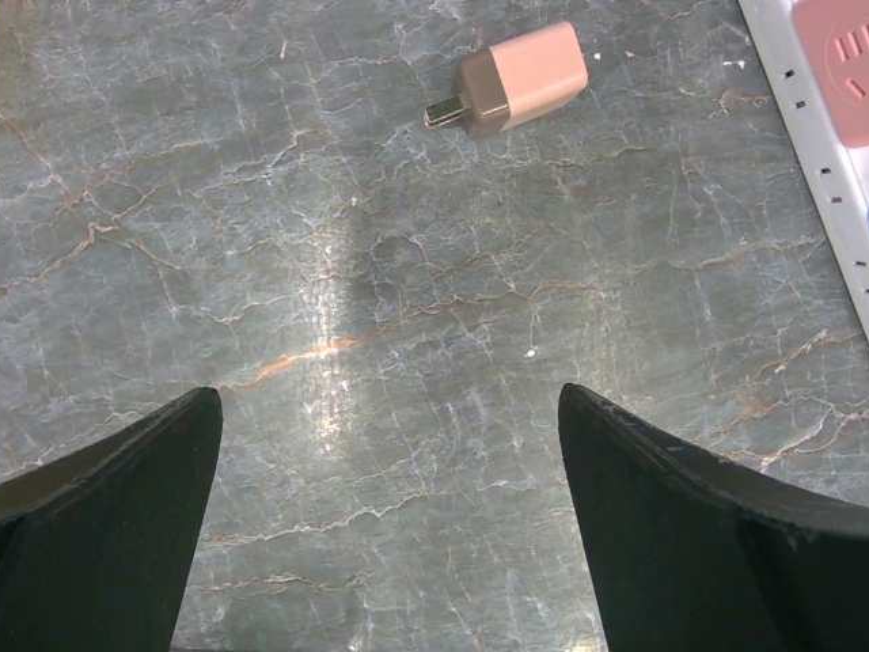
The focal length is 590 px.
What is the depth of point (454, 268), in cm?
26.8
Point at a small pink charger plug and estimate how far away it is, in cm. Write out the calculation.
Pixel: (519, 78)
Edge pixels: (425, 113), (583, 58)
Size in pixels = √((583 − 425)² + (113 − 58)²) = 167 px
Actual size ≈ 6.1 cm
Depth = focal length × actual size / size in pixels = 590 × 6.1 / 167 = 21.6 cm
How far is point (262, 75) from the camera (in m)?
0.260
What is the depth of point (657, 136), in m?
0.254
